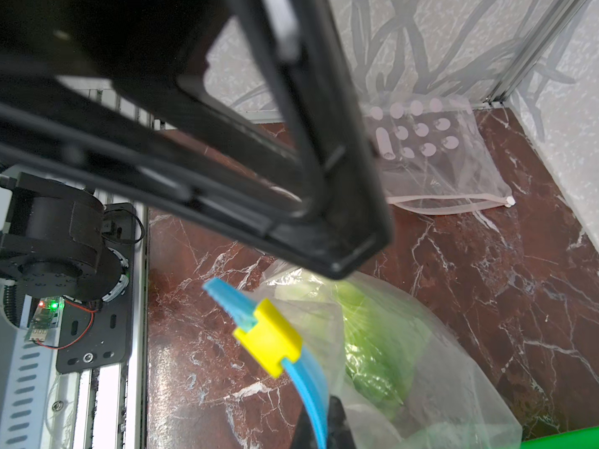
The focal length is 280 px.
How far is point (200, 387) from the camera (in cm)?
32.9
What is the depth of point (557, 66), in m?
0.537
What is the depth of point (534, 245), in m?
0.472
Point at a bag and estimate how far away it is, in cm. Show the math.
Location: (439, 174)
Edges: (421, 96), (454, 213)
Size in the image = √((454 − 421)² + (213 − 96)²) = 122 px
Physical size ≈ 21.7 cm
Depth = focal length × physical size ÷ size in the image = 280 × 21.7 ÷ 122 = 49.8 cm
